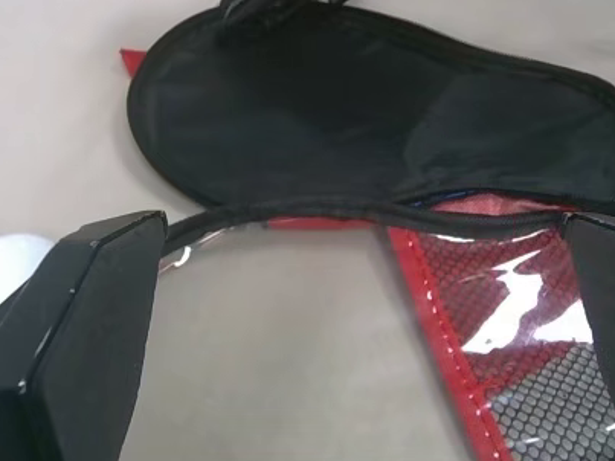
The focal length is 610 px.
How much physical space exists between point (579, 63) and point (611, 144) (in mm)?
69

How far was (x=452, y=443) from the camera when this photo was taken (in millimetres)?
228

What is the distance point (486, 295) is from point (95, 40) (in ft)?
0.89

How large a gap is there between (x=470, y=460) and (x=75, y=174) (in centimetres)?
21.9

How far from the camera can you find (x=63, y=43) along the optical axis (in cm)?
35.9

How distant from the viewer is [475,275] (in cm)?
25.6

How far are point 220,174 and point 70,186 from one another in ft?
0.24

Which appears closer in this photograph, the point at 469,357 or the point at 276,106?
the point at 469,357

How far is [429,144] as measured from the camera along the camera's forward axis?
301 mm

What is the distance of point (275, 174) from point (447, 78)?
0.12 metres

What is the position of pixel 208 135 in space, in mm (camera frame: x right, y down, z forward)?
(-51, -49, 305)

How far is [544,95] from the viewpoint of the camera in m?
0.32

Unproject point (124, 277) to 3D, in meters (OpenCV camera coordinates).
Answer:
(-0.025, 0.006, 0.083)

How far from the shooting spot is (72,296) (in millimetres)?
68

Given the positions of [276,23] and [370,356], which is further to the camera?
[276,23]

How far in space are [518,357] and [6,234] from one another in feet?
0.74

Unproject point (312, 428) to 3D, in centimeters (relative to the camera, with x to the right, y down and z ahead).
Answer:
(0.2, 7.4, 23.2)

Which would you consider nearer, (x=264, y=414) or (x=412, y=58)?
(x=264, y=414)

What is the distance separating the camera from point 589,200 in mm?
275

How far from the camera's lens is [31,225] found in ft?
0.91

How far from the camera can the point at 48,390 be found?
2.46 inches
